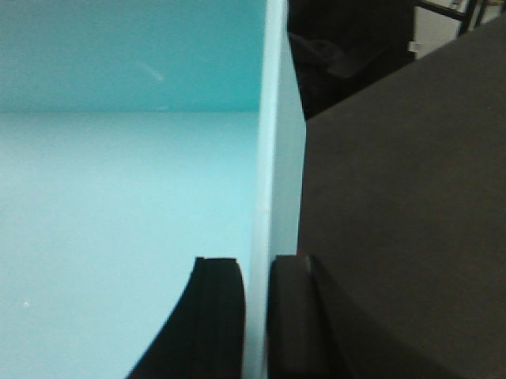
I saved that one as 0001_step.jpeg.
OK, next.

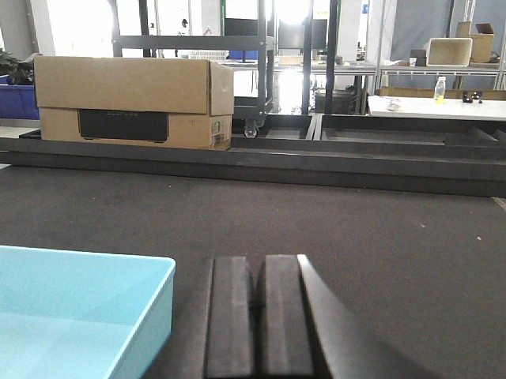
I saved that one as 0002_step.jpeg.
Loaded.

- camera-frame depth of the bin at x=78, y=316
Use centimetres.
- 50.2 cm
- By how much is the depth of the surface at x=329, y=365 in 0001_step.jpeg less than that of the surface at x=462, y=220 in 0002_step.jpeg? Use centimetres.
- 70.2 cm
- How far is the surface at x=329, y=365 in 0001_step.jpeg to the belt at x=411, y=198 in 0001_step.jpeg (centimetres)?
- 52.4 cm
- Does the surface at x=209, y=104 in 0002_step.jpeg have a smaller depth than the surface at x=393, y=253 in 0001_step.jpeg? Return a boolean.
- False
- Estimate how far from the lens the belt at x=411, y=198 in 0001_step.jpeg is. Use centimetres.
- 55.5 cm
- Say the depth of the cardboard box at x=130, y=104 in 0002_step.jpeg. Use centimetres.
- 103.8 cm
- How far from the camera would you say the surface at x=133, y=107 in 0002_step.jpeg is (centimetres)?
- 103.9 cm
